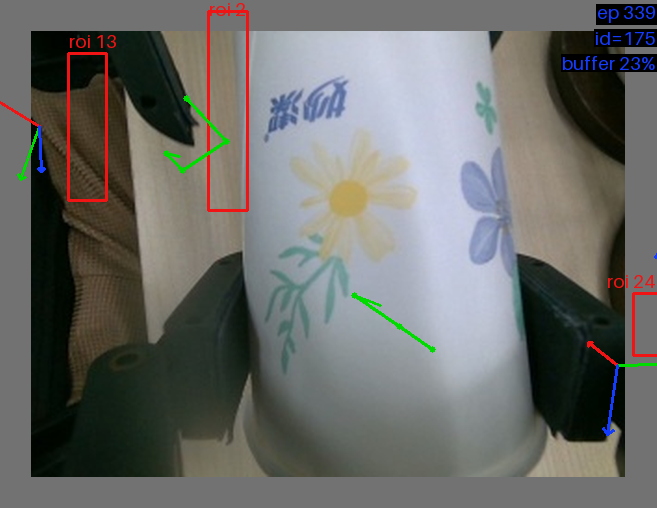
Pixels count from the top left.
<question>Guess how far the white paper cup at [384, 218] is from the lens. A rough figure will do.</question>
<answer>5 cm</answer>
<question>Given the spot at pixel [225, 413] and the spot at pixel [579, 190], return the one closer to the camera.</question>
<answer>the spot at pixel [225, 413]</answer>
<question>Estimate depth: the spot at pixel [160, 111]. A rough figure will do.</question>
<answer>8 cm</answer>
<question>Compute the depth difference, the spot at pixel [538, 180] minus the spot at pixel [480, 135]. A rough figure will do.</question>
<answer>11 cm</answer>
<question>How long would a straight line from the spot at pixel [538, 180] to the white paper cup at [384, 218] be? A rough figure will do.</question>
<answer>14 cm</answer>
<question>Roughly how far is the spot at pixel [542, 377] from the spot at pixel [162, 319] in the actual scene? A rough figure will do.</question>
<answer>14 cm</answer>
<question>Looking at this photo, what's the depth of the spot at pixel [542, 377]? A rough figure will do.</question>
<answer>7 cm</answer>
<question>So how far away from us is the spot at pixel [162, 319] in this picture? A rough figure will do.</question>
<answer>16 cm</answer>
